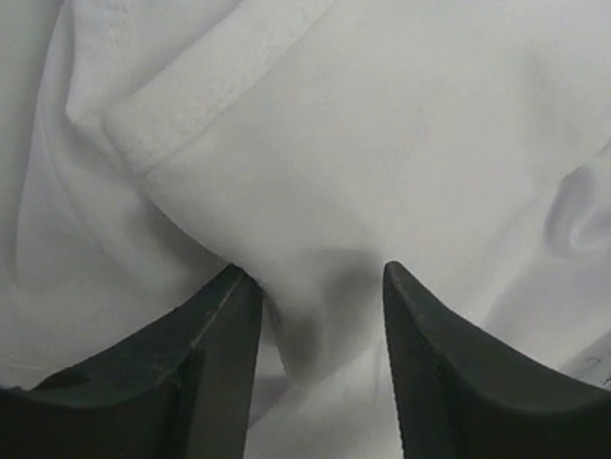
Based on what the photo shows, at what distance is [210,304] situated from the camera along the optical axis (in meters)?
0.110

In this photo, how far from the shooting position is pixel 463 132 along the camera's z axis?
15.3 cm

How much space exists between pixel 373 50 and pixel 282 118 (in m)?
0.029

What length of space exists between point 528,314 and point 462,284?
0.028 m

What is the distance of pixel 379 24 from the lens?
0.138 metres

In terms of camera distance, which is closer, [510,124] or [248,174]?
[248,174]

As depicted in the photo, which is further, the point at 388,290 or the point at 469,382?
the point at 388,290

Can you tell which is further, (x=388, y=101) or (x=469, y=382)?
(x=388, y=101)

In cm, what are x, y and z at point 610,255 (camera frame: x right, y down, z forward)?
(9.9, 0.9, 18.8)

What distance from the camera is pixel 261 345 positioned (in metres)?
0.159

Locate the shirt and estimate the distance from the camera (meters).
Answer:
(486, 92), 0.152 meters

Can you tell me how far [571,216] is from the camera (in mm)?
178

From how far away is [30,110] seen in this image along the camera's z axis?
0.145 m

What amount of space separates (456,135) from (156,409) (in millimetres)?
113

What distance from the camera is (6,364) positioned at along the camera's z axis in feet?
0.542

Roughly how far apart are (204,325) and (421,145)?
78mm

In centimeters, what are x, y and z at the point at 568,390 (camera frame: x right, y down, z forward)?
(3.2, 1.9, 7.1)

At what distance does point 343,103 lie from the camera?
5.44 inches
